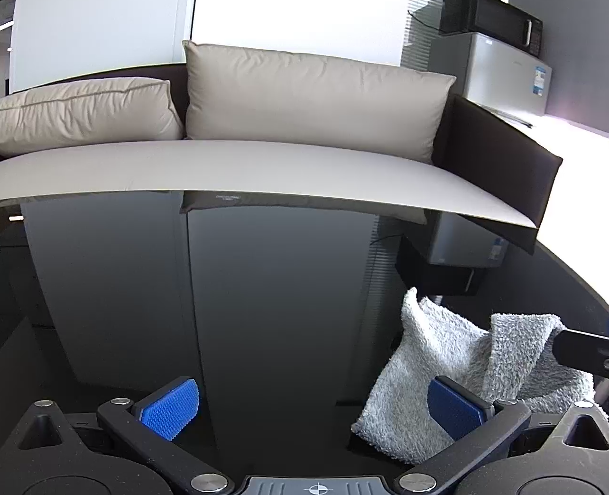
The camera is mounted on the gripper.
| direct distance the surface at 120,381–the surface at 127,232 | 24.8 centimetres |
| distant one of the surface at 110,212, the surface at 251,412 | The surface at 110,212 |
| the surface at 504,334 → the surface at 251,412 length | 15.8 centimetres |
